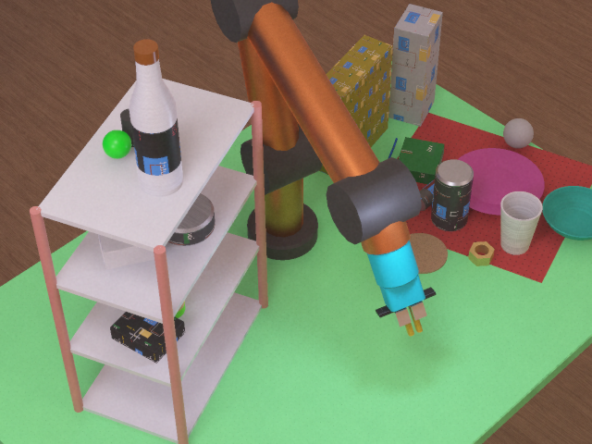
what's the gap in depth from the box near (143, 335) to the coaster near (428, 252) Answer: 1.1 ft, approximately.
Does the spot at (304, 21) appear deeper in the image than the nut near (483, 249)? Answer: Yep
Along the viewing direction, how far away is the cup near (518, 221)? Answer: Depth: 7.1 ft.
Estimate depth: the spot at (505, 248). Answer: I'd say 7.4 ft.
Camera distance of the spot at (97, 399)? Answer: 6.7 ft from the camera.
Report the depth value at the spot at (430, 310). Answer: About 7.1 ft from the camera.
How far away does the spot at (425, 237) sit from the point where this was shot? Answer: Somewhere near 7.5 ft.
